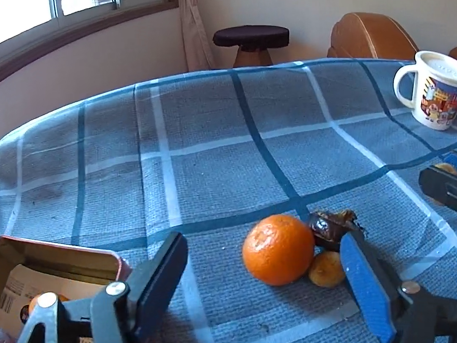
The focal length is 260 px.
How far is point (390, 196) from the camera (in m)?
0.224
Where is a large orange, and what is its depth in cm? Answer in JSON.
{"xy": [279, 246], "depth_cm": 14.9}
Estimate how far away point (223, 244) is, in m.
0.189
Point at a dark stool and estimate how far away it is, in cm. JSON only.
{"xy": [253, 40], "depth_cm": 172.8}
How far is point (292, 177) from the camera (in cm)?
25.1
